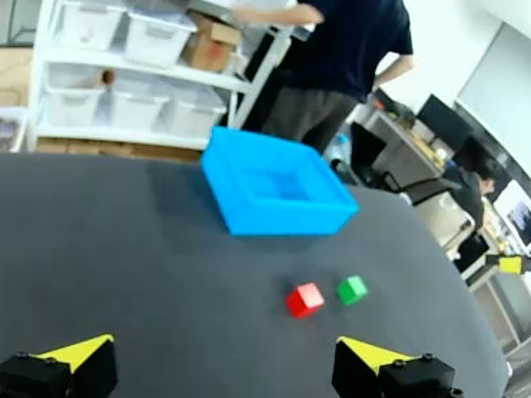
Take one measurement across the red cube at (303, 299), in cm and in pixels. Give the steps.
Physical size ≈ 4.4 cm
Edges: (287, 308), (319, 292)
Apparent size = √((319 - 287)² + (308 - 292)²) = 36 px
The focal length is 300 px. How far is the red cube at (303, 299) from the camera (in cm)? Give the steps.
Depth = focal length · physical size / apparent size = 300 · 4.4 / 36 = 36.7 cm
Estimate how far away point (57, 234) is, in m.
0.289
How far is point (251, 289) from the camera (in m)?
0.359
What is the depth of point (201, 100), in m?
1.617
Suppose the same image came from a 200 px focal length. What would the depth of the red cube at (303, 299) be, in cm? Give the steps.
Depth = focal length · physical size / apparent size = 200 · 4.4 / 36 = 24.4 cm
